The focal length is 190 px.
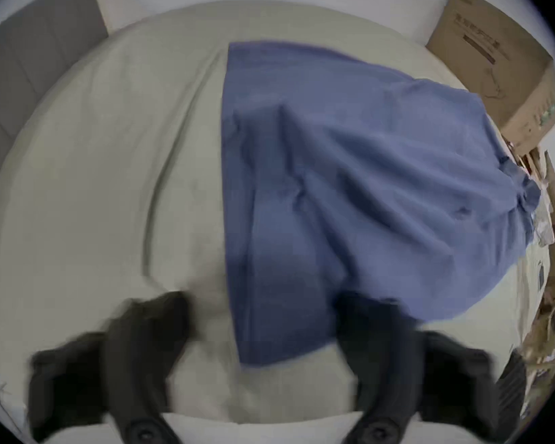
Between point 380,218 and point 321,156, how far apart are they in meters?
0.06

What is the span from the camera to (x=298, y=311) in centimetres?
10.0

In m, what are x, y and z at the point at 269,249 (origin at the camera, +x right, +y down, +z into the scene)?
(-0.004, 0.016, 0.109)

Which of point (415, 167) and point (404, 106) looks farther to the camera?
point (404, 106)

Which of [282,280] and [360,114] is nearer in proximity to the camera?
[282,280]

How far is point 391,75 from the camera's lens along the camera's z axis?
20.7 cm

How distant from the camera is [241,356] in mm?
91

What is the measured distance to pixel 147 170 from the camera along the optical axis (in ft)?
0.38

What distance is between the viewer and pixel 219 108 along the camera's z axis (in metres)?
0.14

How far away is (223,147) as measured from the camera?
0.419ft

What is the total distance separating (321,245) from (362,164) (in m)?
0.07

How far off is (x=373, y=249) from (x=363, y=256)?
0.01 metres

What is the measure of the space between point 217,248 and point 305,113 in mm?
131

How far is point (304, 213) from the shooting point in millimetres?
119

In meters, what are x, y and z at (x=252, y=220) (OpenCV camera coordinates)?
(-0.015, -0.001, 0.114)

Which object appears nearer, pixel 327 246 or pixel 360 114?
pixel 327 246

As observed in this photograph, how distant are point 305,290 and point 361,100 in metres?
0.19

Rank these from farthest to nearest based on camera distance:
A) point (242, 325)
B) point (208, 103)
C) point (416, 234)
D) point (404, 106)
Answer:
point (404, 106)
point (208, 103)
point (416, 234)
point (242, 325)

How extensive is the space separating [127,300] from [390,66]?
45.6 centimetres

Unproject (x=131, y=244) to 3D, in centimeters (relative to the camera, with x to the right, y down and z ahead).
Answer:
(-9.5, 1.6, 10.1)

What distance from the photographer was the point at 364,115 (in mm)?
158

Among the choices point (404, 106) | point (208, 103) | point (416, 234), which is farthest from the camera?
point (404, 106)

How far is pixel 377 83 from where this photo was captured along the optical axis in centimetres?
18.7
